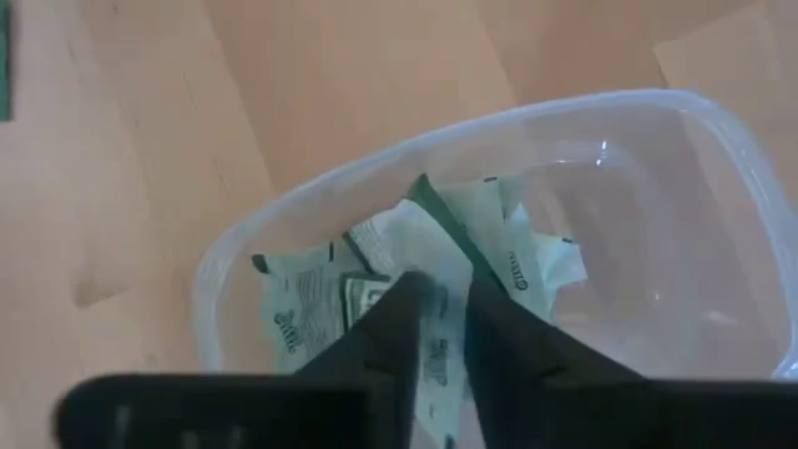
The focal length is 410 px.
### In the direction the gripper is pointing, how far off is the bin at (698, 139)?
[a] 4.0 centimetres [b] 7.1 centimetres
a

### vertical offset of the bin at (698, 139) from the tool axis in the tool frame?
[a] up 3.6 centimetres [b] down 3.6 centimetres
a

### Align with the bin at (698, 139): left or right?
[a] right [b] left
a

